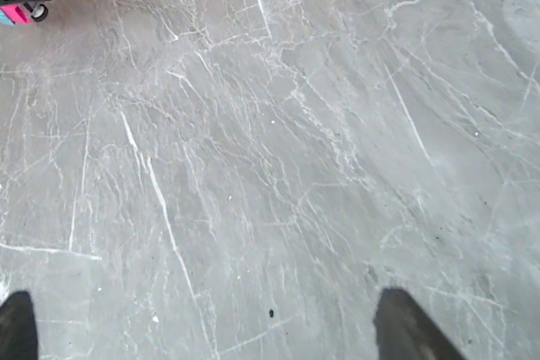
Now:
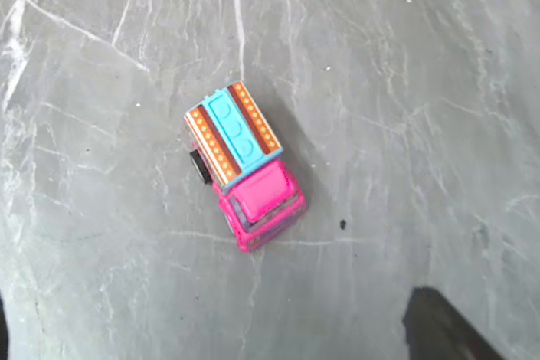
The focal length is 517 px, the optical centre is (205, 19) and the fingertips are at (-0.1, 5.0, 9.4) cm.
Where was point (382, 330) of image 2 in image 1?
out of view
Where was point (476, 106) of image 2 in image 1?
[339, 179]
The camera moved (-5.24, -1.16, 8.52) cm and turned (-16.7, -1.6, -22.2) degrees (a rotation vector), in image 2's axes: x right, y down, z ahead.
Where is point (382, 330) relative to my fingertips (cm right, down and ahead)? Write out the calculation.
In image 1: out of view, so can't triangulate
Estimated depth ≈ 18.5 cm
Right of the camera ≈ 6.4 cm
Down from the camera ≈ 10.5 cm
Offset = (right, down, depth) − fingertips = (6.4, 10.5, 18.5) − (-0.1, 5.0, 9.4) = (6.5, 5.5, 9.1) cm
Would the fingertips close on that exact spot? no
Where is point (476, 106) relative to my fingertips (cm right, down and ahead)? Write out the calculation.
In image 1: (339, 179)
Lens distortion: small
With the camera's turn undone = (339, 179) rotated by (16.7, 1.6, 22.2) degrees = (307, 66)
Shift in x = 307 − 476 = -169 px
Pixels from centre = 307 − 205 = 102 px
Depth = (focal length × move right − pixels from centre × move ahead) ÷ shift = (517 × (-5.24) − 102 × 8.52) ÷ (-169) = (-2709.08 − 869.04) ÷ (-169) = -3578.12 ÷ (-169) = 21.2 cm
Right of the camera ≈ 11.1 cm
Down from the camera ≈ 3.4 cm
Offset = (right, down, depth) − fingertips = (11.1, 3.4, 21.2) − (-0.1, 5.0, 9.4) = (11.2, -1.6, 11.8) cm
Would the fingertips close on that exact spot? no
